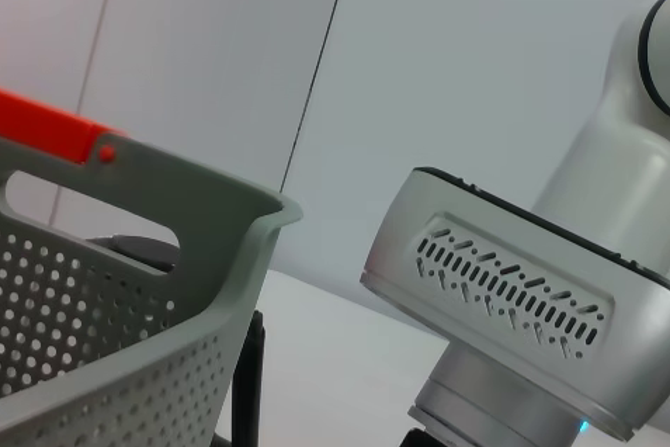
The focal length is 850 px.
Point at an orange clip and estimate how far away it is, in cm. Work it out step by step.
Position in the image: (25, 121)
Opposite edges: (13, 141), (28, 98)
Size in the image = √((28 - 13)² + (141 - 98)²) = 46 px
Real size ≈ 2.4 cm
Distance = focal length × real size / size in the image = 850 × 2.4 / 46 = 44.3 cm
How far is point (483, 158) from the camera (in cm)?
92.8
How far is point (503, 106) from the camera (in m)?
0.92
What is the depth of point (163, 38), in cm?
72.4
